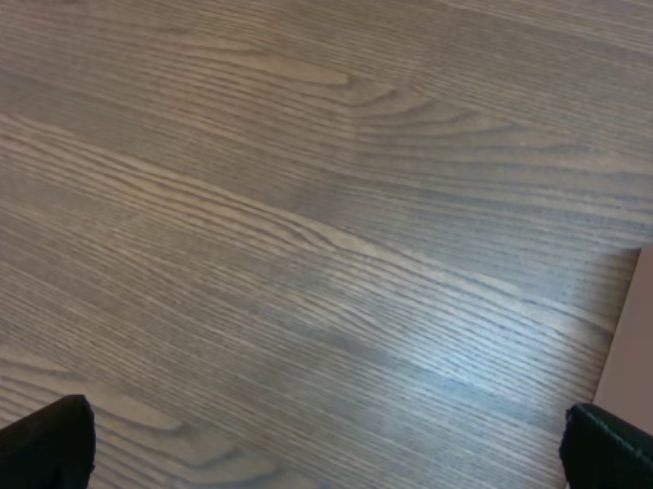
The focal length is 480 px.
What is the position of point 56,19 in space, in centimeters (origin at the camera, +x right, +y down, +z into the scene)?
(-23.8, -19.8, 42.5)

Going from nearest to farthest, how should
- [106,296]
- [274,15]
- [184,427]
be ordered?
[184,427], [106,296], [274,15]

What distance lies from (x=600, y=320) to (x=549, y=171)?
110 mm

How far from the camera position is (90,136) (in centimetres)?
38.7

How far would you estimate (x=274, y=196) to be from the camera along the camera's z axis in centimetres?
35.6

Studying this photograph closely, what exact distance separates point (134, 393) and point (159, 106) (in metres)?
0.222

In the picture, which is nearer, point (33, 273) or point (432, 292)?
point (432, 292)

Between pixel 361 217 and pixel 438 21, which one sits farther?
pixel 438 21

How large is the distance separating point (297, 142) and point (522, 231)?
0.177 m

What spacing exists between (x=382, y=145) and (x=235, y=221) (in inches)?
4.87

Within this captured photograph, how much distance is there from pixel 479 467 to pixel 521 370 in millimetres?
66

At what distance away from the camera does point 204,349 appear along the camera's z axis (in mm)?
328

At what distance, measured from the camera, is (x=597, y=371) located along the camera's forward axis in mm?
301

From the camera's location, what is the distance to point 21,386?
1.095ft

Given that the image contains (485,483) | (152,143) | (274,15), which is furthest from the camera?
(274,15)

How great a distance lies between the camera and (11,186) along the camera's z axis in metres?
0.380

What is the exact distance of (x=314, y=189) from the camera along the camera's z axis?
355 mm

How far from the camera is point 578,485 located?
8.9 cm

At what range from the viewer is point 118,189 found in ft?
1.215

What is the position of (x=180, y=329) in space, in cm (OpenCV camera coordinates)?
(-10.2, 5.9, 33.4)

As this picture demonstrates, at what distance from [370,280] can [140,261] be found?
16.8cm

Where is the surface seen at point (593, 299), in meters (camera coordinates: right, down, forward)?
(0.178, 0.037, 0.314)

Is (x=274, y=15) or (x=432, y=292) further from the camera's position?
(x=274, y=15)
